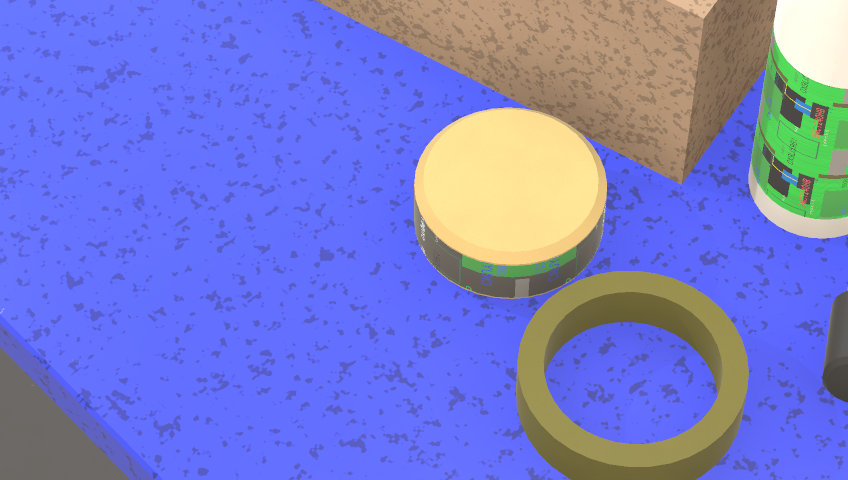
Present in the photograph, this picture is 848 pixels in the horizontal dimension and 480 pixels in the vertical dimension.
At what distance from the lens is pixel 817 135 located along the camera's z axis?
4.000 ft

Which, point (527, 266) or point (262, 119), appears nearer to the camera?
point (527, 266)

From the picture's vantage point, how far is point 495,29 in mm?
1290

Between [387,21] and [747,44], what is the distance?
171 mm

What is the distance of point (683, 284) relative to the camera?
1.237 m

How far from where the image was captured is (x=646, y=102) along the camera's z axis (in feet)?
4.151

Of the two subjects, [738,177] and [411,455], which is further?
[738,177]

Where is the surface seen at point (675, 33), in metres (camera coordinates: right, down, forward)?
(0.107, -0.088, 1.216)

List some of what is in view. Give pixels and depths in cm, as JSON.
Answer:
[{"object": "can", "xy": [509, 202], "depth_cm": 124.8}]

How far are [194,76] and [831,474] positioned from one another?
351mm

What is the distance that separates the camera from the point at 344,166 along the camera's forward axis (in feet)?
4.271

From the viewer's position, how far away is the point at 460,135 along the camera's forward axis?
1268mm

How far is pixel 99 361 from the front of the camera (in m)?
1.242

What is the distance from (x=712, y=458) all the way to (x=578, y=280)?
3.86 inches

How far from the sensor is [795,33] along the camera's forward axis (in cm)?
118.1

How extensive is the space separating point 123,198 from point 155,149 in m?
0.030

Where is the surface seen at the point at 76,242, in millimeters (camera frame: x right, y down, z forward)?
(-155, 1, 1278)
